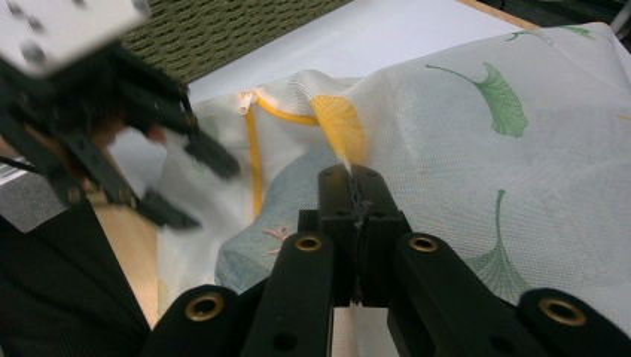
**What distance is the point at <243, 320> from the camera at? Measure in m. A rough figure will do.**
0.06 m

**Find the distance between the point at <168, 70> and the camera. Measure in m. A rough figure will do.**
0.37 m

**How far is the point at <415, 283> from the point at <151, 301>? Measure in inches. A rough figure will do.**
10 in

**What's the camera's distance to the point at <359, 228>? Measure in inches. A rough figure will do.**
3 in

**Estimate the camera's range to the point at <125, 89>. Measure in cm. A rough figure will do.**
20 cm

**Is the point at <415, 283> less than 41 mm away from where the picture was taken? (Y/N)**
N

